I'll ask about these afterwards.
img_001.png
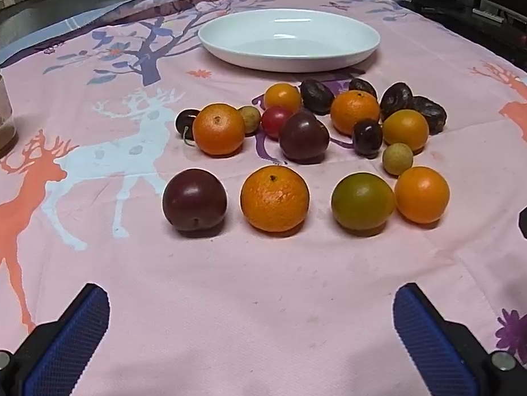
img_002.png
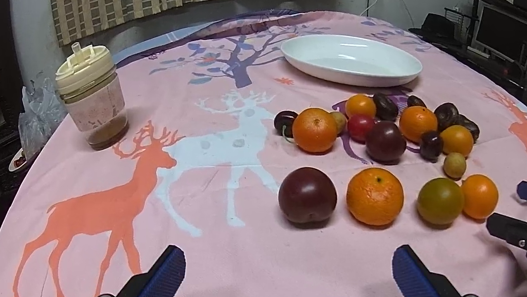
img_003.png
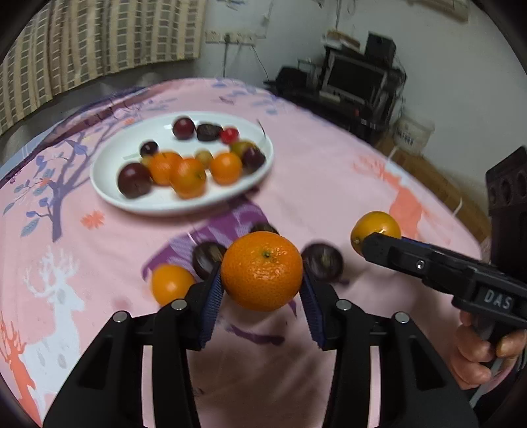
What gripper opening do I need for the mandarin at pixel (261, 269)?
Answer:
My estimate is 43 mm.
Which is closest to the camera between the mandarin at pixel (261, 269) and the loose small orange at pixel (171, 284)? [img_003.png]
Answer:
The mandarin is nearer the lens.
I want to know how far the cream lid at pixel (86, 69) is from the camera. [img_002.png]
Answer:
199 mm, roughly.
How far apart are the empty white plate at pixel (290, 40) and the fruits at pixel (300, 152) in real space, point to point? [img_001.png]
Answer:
312 mm or so.
